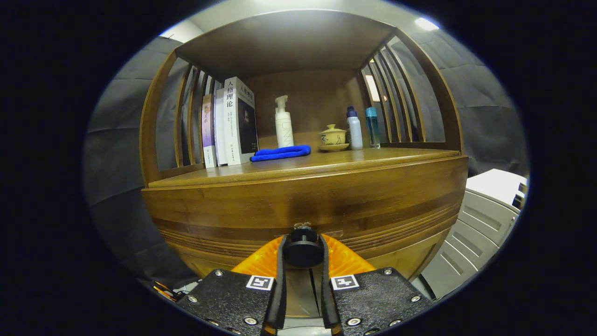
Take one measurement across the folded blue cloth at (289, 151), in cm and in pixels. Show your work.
Physical size: about 14.2 cm
Endpoints: (252, 156), (310, 149)
Apparent size = sqrt((310 - 252)^2 + (156 - 149)^2) = 58 px
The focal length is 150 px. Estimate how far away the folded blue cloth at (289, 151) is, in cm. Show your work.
Distance = focal length * physical size / apparent size = 150 * 14.2 / 58 = 36.7 cm
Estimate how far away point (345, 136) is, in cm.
40.2
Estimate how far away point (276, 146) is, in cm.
50.2
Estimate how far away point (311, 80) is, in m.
0.448
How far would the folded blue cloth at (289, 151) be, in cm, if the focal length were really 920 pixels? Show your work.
Distance = focal length * physical size / apparent size = 920 * 14.2 / 58 = 225.2 cm
